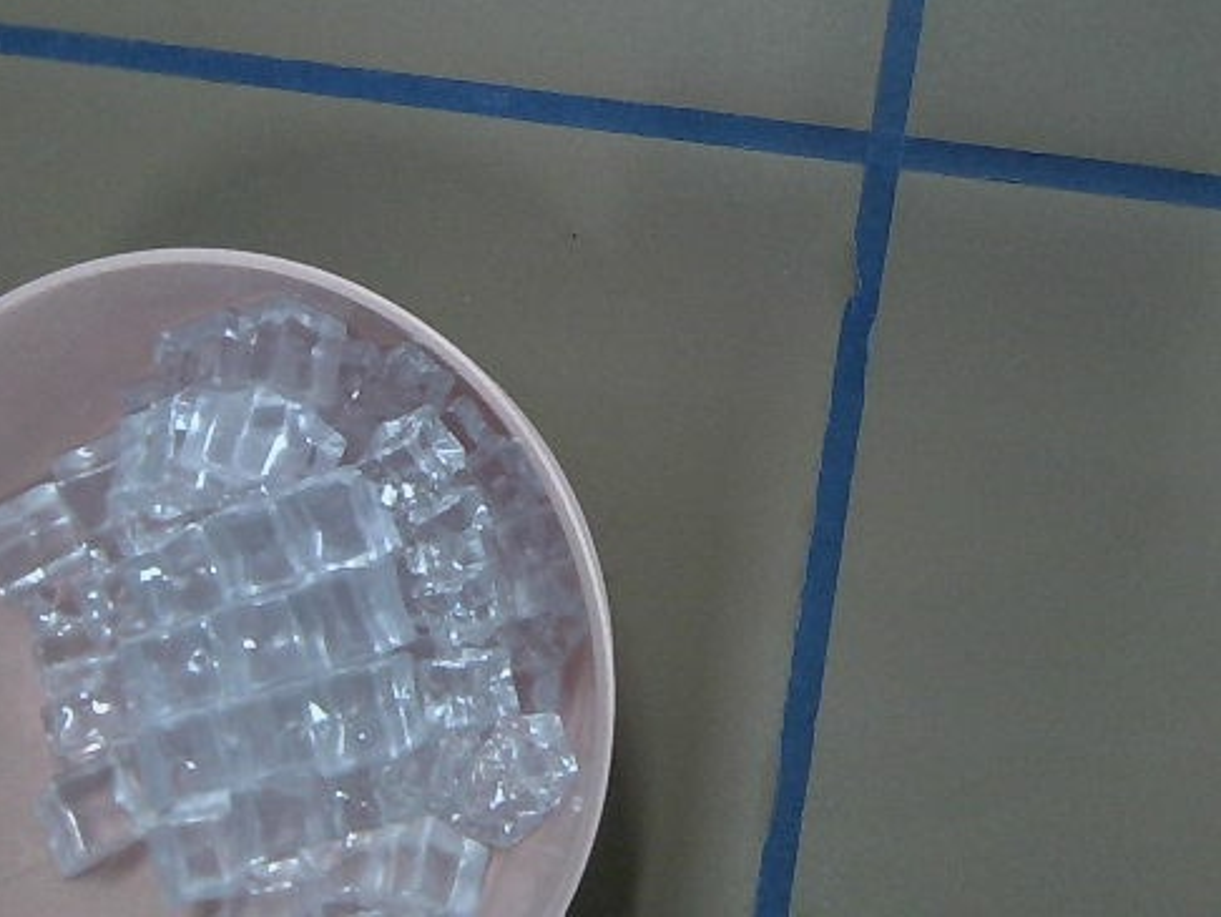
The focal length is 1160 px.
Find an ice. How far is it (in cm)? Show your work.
Pixel: (86, 822)
Edges: (66, 773), (103, 861)
Size in the image = √((103 − 66)² + (861 − 773)²) = 95 px
Physical size ≈ 2.6 cm
Depth = focal length × physical size / size in the image = 1160 × 2.6 / 95 = 31.7 cm
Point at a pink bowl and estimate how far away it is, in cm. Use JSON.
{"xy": [18, 383], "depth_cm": 29.9}
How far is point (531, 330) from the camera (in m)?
0.357
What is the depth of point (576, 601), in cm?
29.3
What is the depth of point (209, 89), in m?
0.371
